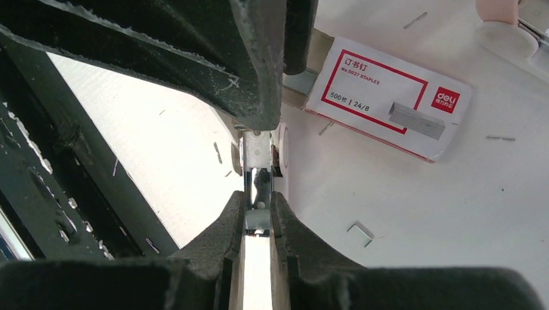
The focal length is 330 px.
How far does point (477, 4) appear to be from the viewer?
138 mm

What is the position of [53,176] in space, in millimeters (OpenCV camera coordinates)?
(-138, 13, 195)

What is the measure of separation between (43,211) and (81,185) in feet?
0.097

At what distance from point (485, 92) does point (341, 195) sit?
0.283 ft

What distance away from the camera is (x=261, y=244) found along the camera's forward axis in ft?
0.600

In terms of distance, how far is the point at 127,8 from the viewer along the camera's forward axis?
2.40 inches

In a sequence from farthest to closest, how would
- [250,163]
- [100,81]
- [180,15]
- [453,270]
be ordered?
[100,81], [250,163], [180,15], [453,270]

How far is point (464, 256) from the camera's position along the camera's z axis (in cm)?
16.8

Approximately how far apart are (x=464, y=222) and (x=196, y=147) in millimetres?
147

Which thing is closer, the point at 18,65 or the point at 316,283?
the point at 316,283

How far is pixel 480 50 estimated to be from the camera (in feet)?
0.529

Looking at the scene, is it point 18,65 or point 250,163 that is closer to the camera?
point 250,163

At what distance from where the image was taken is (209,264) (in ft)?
0.232

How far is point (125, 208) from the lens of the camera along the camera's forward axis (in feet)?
0.648

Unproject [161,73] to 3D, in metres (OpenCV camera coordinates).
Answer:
(-0.031, -0.022, 0.088)

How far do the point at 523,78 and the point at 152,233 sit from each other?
21.6 cm

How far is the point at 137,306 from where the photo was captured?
0.099 ft
